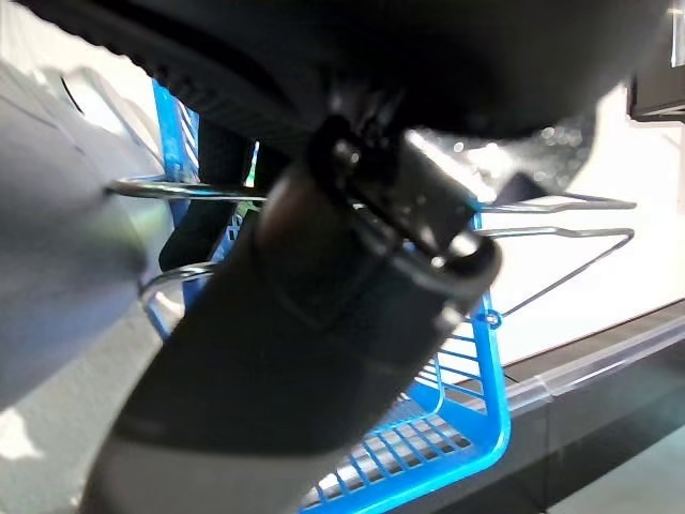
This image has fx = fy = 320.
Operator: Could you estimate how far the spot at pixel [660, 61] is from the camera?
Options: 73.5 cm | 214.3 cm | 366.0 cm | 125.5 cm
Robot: 73.5 cm
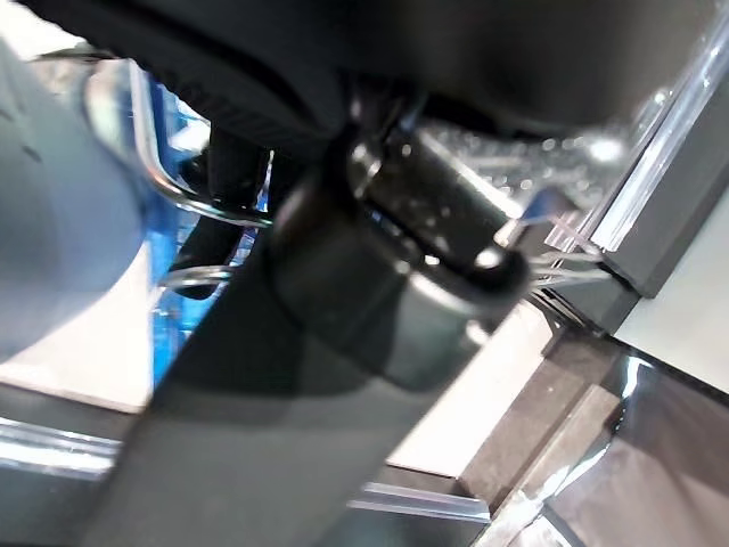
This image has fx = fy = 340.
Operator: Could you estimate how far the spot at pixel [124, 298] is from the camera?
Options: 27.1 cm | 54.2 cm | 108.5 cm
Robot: 54.2 cm
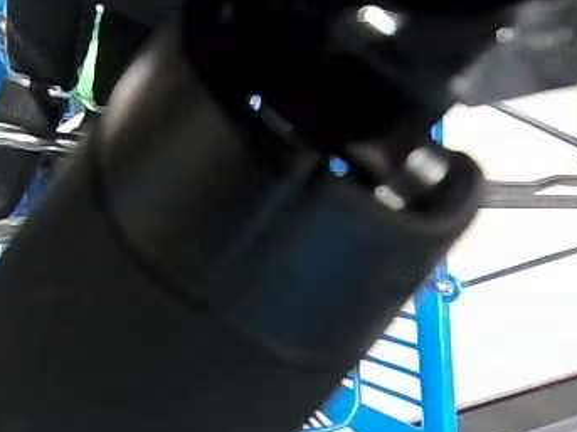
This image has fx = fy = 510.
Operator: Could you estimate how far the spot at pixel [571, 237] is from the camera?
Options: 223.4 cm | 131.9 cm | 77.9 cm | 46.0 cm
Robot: 77.9 cm
